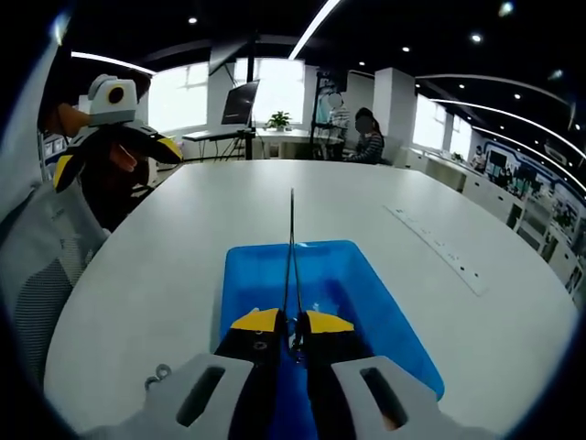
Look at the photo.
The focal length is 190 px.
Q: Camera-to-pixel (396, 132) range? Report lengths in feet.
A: approx. 11.2 feet
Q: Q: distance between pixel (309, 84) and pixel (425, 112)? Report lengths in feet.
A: approx. 10.4 feet
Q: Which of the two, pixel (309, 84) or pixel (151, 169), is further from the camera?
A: pixel (309, 84)
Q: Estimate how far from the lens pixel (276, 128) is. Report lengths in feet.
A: approx. 9.5 feet
